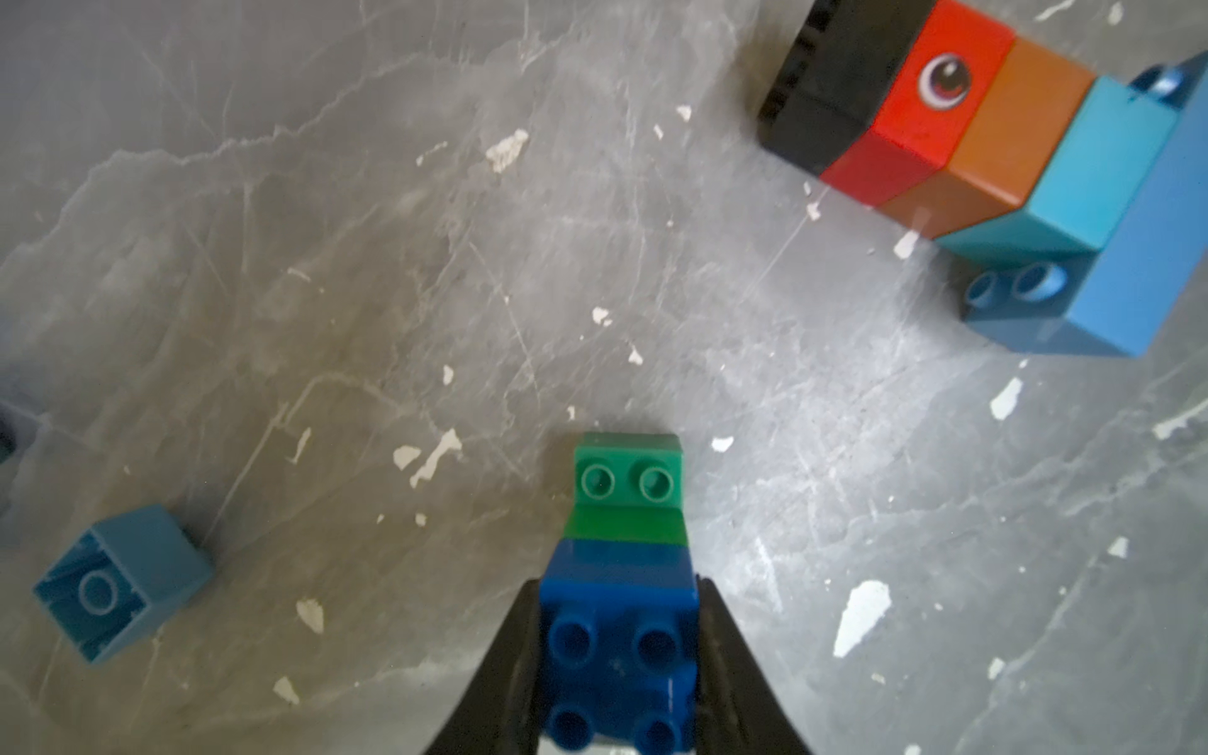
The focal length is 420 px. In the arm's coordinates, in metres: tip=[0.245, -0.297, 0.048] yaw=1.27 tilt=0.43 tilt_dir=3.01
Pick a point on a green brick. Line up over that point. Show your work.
Green brick: pixel (628, 483)
Where the gripper would land: (607, 604)
Gap right in the picture: about 0.005 m
Gap up in the picture: about 0.019 m
Picture right, in the arm's axes = (cos(yaw), sin(yaw)) = (cos(1.27), sin(1.27)) = (0.296, 0.955)
Picture up, in the arm's axes = (-sin(yaw), cos(yaw)) = (-0.955, 0.296)
Move = gap right * picture right + gap up * picture up = 0.005 * (0.296, 0.955) + 0.019 * (-0.955, 0.296) = (-0.017, 0.010) m
New position = tip + move = (0.245, -0.297) + (-0.017, 0.010) = (0.228, -0.287) m
Length of the move = sqrt((-0.017)^2 + 0.010^2) = 0.01972 m
Lined up to begin with (within 0.02 m)? 0.01972 < 0.02, so yes
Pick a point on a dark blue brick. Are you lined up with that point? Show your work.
Dark blue brick: pixel (617, 653)
Where the gripper would land: (607, 604)
Gap right in the picture: about 0.003 m
Gap up in the picture: about -0.001 m
Picture right, in the arm's axes = (cos(yaw), sin(yaw)) = (cos(1.27), sin(1.27)) = (0.296, 0.955)
Picture up, in the arm's axes = (-sin(yaw), cos(yaw)) = (-0.955, 0.296)
Move = gap right * picture right + gap up * picture up = 0.003 * (0.296, 0.955) + (-0.001) * (-0.955, 0.296) = (0.002, 0.003) m
New position = tip + move = (0.245, -0.297) + (0.002, 0.003) = (0.247, -0.294) m
Length of the move = sqrt(0.002^2 + 0.003^2) = 0.004 m
Lined up (within 0.02 m)? 0.004 < 0.02, so yes
